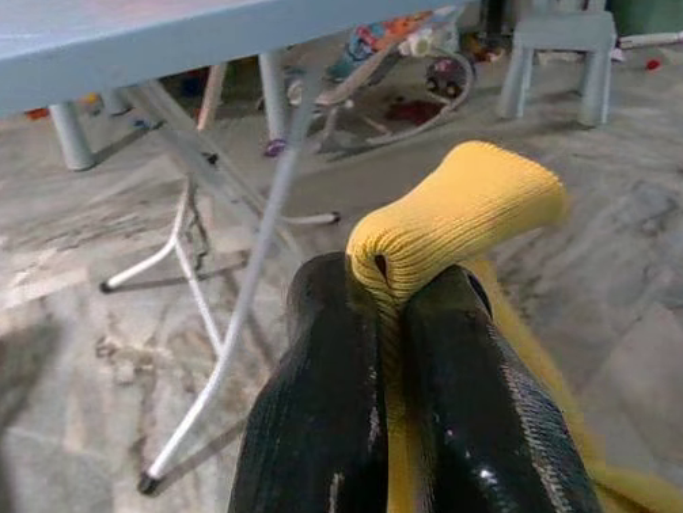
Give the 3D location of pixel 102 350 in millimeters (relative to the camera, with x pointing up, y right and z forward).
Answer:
(-193, -487, 1121)

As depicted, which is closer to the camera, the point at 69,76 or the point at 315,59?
the point at 69,76

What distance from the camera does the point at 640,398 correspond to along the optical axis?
0.940m

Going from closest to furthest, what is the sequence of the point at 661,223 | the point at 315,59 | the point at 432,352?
1. the point at 432,352
2. the point at 315,59
3. the point at 661,223

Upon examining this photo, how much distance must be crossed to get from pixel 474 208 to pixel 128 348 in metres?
1.151

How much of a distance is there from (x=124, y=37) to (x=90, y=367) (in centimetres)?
84.5

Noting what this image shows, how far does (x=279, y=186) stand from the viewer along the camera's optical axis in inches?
29.46

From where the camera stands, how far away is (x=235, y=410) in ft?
3.255

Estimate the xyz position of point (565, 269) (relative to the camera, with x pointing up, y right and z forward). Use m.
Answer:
(-0.029, 0.495, 1.201)

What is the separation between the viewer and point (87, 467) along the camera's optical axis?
92.7cm

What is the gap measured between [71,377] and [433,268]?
115.7cm

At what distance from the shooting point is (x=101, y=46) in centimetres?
41.4

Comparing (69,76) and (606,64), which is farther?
(606,64)

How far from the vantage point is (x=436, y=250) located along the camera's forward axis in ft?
0.258

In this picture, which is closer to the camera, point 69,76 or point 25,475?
point 69,76

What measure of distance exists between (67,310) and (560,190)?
1307 millimetres

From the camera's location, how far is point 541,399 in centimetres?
6.2

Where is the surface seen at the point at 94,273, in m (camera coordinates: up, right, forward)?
(-0.041, -0.588, 1.311)

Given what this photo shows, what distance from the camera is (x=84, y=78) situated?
1.381 ft

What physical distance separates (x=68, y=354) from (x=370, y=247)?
1.197 meters

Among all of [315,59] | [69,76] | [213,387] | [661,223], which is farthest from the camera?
[661,223]

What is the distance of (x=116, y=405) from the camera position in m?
1.017

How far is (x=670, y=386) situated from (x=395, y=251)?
1073 millimetres
